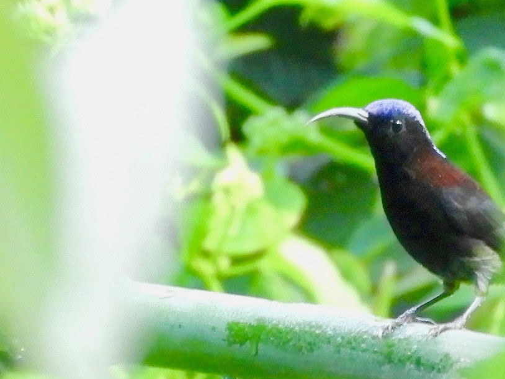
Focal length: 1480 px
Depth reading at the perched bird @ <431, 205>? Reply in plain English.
Somewhere near 43.0 cm.

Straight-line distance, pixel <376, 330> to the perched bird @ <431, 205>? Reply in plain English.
That's roughly 19.3 cm.

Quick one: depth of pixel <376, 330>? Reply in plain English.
Approximately 23.9 cm.

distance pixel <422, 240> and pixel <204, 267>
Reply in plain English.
Roughly 6.8 cm.

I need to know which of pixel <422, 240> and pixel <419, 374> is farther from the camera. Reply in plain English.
Pixel <422, 240> is deeper.

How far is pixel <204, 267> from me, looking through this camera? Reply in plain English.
It's 44.3 cm away.

